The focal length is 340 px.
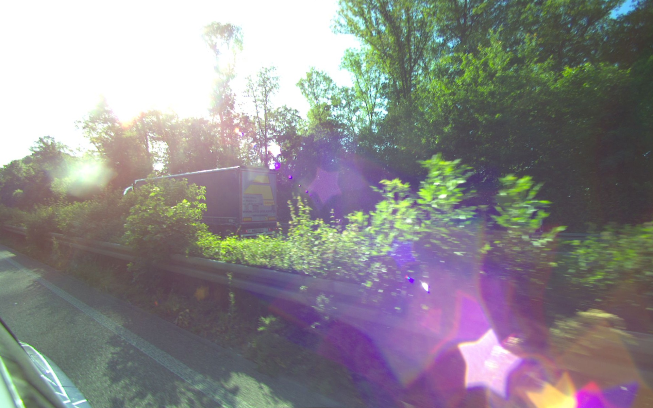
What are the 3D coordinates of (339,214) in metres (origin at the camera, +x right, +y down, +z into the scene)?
(1.37, 0.85, 24.88)

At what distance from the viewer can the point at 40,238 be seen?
1164cm

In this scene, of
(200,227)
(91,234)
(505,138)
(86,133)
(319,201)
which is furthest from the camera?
(86,133)

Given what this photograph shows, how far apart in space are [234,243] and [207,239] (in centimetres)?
80

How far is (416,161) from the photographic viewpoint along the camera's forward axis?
65.4ft

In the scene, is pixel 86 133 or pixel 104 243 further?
pixel 86 133

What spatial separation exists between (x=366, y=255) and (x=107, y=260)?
8.90m

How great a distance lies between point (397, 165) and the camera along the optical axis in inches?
894

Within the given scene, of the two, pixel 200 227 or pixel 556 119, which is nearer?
pixel 200 227

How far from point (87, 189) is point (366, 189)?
55171 mm

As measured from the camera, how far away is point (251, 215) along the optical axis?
16.7m

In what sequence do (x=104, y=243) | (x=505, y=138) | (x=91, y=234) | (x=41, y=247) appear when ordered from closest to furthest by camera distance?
(x=104, y=243) < (x=91, y=234) < (x=41, y=247) < (x=505, y=138)

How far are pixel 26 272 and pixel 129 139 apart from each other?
53.3m

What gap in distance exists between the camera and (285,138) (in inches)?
1458

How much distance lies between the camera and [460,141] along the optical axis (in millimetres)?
17484

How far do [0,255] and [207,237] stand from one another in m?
10.5

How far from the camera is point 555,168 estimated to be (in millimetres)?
15829

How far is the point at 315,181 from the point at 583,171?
1733 centimetres

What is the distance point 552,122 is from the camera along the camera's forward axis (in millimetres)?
16909

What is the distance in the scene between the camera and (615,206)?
47.8 feet

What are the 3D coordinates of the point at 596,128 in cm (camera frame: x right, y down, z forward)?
(1222, -321, 1507)

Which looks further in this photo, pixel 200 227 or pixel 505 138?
pixel 505 138

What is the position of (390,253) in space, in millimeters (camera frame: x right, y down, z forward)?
(2823, 2023, 13858)
